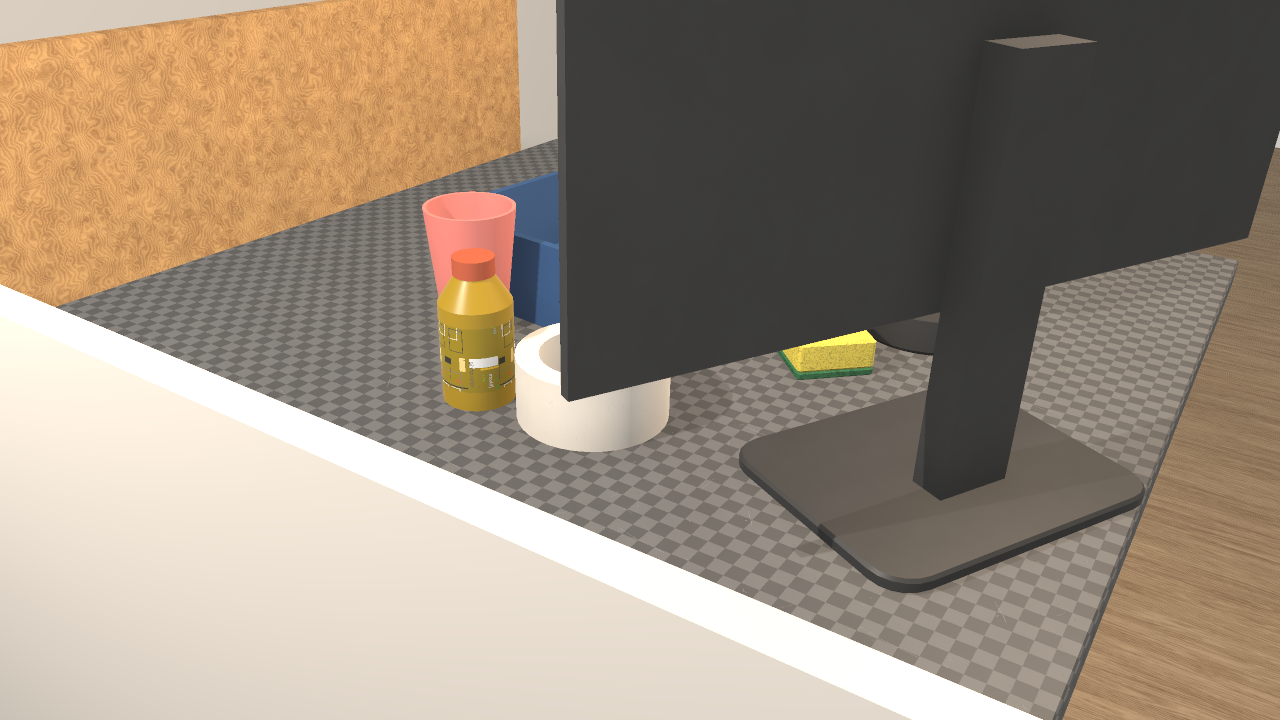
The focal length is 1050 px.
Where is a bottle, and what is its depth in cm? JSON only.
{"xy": [476, 334], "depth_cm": 72.2}
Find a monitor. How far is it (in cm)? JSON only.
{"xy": [892, 214], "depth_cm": 56.2}
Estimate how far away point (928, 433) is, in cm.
64.0
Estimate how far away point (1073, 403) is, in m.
0.781
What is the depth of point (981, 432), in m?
0.635
